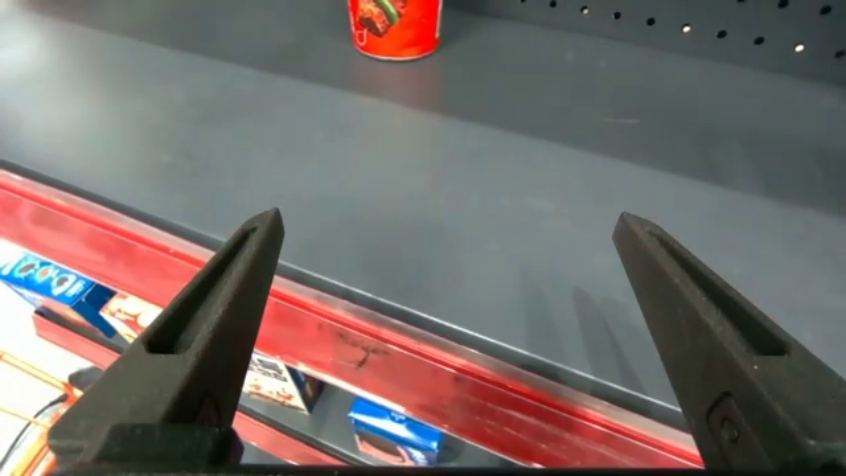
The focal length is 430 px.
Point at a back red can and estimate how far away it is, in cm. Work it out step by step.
Location: (394, 24)
Endpoints: (352, 30), (438, 30)
Span in the image = 438 − 352 = 86 px
Actual span ≈ 6.8 cm
Distance from the camera = focal length × actual span ÷ span in the image = 430 × 6.8 ÷ 86 = 34.0 cm
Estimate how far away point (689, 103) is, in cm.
31.1
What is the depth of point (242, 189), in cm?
24.1
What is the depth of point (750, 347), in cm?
8.1
